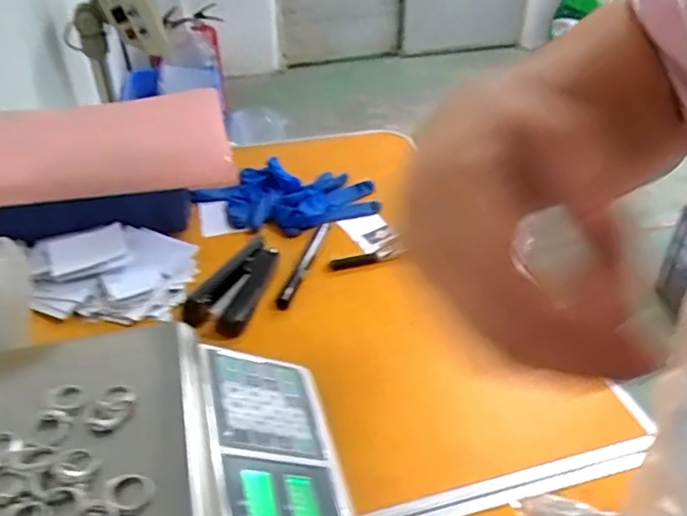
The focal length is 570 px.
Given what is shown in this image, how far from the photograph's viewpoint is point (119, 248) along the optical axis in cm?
59.1

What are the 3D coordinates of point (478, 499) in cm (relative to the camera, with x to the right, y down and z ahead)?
(9.9, 17.8, 42.1)

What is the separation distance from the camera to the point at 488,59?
271.9 cm

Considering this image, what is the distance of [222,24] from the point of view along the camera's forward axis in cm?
222.9

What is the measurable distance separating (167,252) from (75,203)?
0.106 m

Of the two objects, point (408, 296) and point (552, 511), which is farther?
point (408, 296)

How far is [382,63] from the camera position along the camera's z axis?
2.568 m

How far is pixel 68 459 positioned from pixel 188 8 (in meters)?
1.968

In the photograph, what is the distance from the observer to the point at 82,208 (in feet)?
2.033

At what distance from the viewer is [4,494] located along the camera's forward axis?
301 millimetres

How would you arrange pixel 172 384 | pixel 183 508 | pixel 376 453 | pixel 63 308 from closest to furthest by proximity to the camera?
1. pixel 183 508
2. pixel 172 384
3. pixel 376 453
4. pixel 63 308

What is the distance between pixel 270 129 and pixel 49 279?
1419mm

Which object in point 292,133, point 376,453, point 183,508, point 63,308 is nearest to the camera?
point 183,508

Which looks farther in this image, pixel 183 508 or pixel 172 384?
pixel 172 384

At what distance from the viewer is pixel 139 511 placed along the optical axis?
30.1 cm

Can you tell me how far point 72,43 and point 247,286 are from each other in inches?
42.26

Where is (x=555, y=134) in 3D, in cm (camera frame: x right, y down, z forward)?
(6.6, -3.8, 17.8)

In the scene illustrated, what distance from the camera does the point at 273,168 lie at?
74.8cm

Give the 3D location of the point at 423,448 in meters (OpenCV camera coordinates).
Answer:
(0.072, 0.172, 0.519)

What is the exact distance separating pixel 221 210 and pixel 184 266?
0.115m

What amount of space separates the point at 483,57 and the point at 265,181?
7.293 feet

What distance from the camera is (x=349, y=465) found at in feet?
1.662

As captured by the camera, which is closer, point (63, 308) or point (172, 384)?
point (172, 384)
